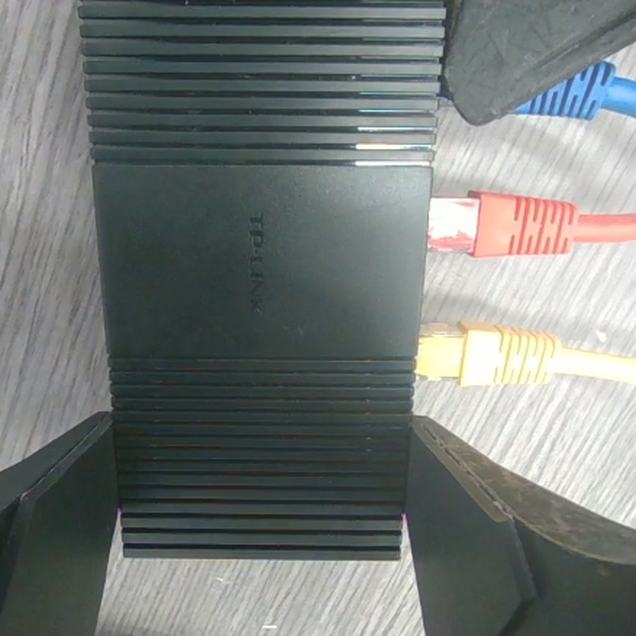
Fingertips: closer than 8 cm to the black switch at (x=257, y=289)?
yep
